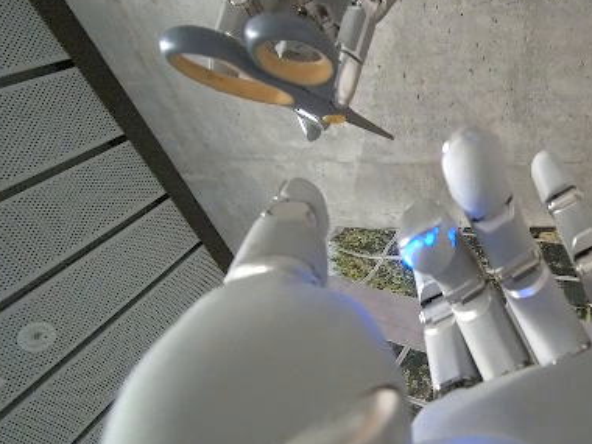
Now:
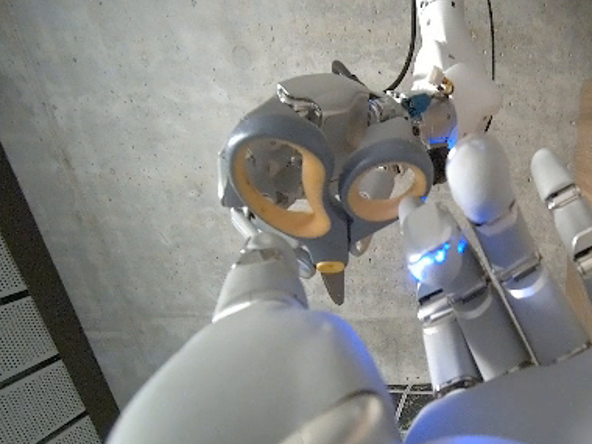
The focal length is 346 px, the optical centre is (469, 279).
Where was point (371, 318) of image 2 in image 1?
[423, 161]
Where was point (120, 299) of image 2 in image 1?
[199, 143]
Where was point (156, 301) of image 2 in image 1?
[228, 145]
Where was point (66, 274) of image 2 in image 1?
[149, 119]
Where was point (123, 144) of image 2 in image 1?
out of view
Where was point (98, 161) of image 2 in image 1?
out of view
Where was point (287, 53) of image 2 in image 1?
out of view
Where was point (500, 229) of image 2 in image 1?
moved
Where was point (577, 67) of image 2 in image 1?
out of view
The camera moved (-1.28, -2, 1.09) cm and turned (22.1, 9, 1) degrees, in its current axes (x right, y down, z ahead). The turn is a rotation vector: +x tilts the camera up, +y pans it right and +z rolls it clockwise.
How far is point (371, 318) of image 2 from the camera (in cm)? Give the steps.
Match in image 1: (423, 161)
Lens distortion: small, but non-square pixels can throw off triangulation
Depth ≈ 103.7 cm
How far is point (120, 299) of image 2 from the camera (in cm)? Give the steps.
Match in image 1: (199, 143)
Lens distortion: small, but non-square pixels can throw off triangulation
Depth ≈ 107.8 cm
